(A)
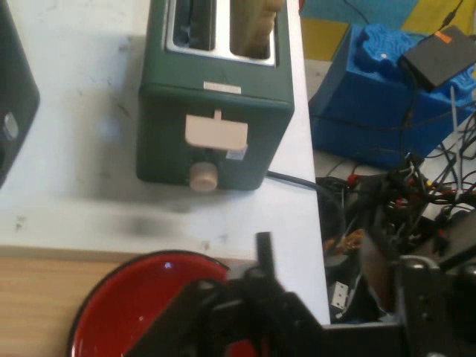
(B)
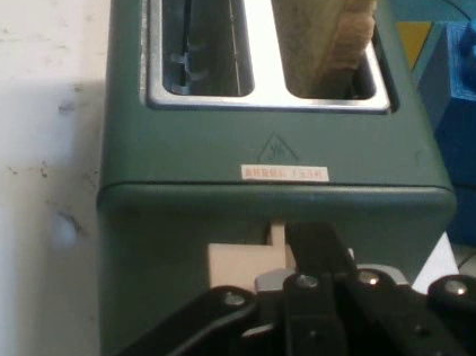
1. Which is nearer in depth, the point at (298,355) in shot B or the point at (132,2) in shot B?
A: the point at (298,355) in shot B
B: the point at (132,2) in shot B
A: the point at (298,355) in shot B
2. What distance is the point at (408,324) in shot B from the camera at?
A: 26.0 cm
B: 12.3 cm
B: 12.3 cm
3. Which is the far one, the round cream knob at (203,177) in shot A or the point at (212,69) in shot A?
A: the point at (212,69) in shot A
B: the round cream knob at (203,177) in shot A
B: the round cream knob at (203,177) in shot A
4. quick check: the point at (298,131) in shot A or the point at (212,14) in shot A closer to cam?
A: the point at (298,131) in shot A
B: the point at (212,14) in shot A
B: the point at (212,14) in shot A
